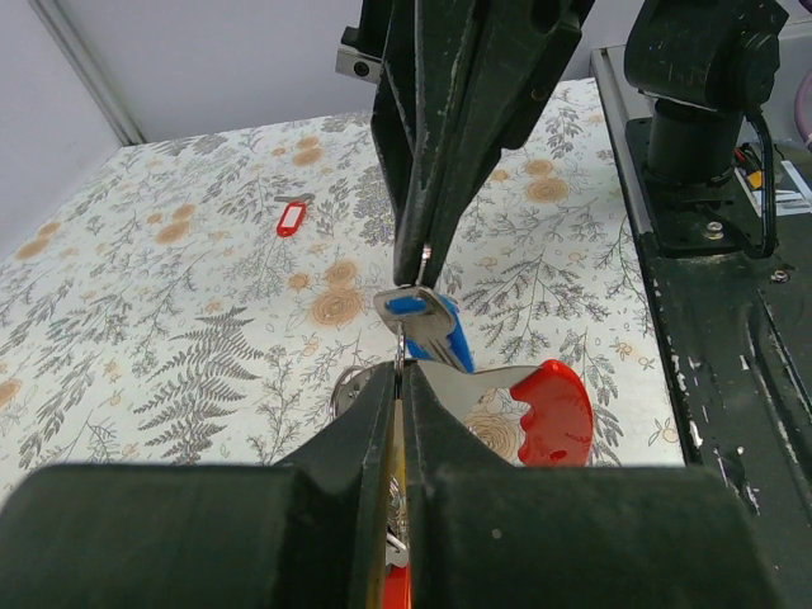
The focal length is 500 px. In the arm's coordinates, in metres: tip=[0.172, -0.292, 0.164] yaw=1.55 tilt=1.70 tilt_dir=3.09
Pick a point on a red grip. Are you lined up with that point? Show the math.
Red grip: at (556, 424)
Where the gripper would land if it went straight down: (463, 562)
Error right in the picture ~ 0.049 m
Error up in the picture ~ 0.009 m
Picture right, in the arm's axes = (cos(yaw), sin(yaw)) = (cos(1.55), sin(1.55)) = (0.021, 1.000)
Picture up, in the arm's axes = (-sin(yaw), cos(yaw)) = (-1.000, 0.021)
Move = error right * picture right + error up * picture up = 0.049 * (0.021, 1.000) + 0.009 * (-1.000, 0.021) = (-0.008, 0.049) m
Target = tip + move = (0.172, -0.292) + (-0.008, 0.049) = (0.164, -0.243) m
Length of the move = sqrt((-0.008)**2 + 0.049**2) = 0.050 m
Lined up (within 0.02 m)? 0.050 >= 0.02, so no
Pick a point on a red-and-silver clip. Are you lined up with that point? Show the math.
Red-and-silver clip: at (292, 218)
Where the gripper would land if it went straight down: (463, 562)
Error right in the picture ~ -0.144 m
Error up in the picture ~ 0.339 m
Picture right, in the arm's axes = (cos(yaw), sin(yaw)) = (cos(1.55), sin(1.55)) = (0.021, 1.000)
Picture up, in the arm's axes = (-sin(yaw), cos(yaw)) = (-1.000, 0.021)
Move = error right * picture right + error up * picture up = -0.144 * (0.021, 1.000) + 0.339 * (-1.000, 0.021) = (-0.342, -0.137) m
Target = tip + move = (0.172, -0.292) + (-0.342, -0.137) = (-0.170, -0.429) m
Length of the move = sqrt((-0.342)**2 + (-0.137)**2) = 0.368 m
Lined up (within 0.02 m)? 0.368 >= 0.02, so no
